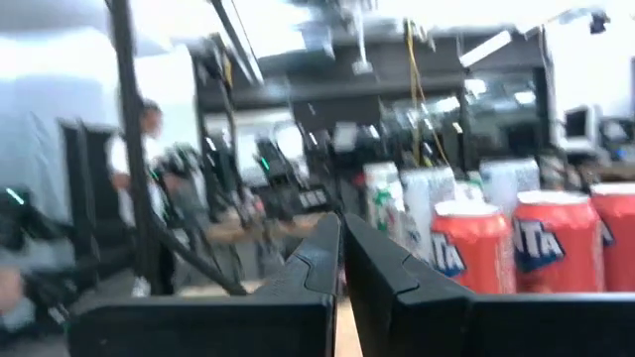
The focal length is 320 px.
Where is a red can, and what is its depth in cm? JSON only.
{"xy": [472, 251], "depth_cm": 27.5}
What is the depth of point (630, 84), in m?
3.507
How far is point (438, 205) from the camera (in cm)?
32.1
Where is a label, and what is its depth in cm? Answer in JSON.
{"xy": [539, 251], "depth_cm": 28.8}
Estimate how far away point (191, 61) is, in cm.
369.5
